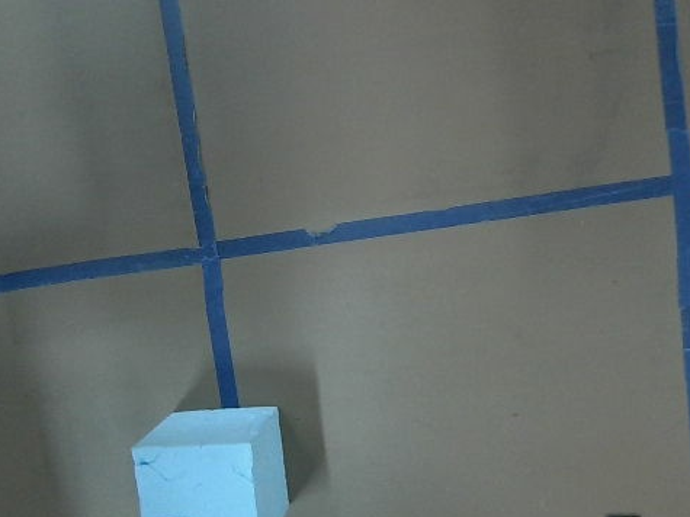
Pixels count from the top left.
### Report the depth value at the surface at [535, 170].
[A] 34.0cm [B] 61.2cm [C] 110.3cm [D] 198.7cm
A

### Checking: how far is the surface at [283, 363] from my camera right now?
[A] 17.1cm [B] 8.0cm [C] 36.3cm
C

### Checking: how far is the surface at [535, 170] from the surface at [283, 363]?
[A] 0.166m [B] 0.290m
A

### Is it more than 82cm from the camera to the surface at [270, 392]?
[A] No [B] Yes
A

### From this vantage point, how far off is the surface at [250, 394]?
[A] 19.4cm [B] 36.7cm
B

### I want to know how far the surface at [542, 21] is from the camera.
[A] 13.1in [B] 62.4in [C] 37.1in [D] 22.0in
A

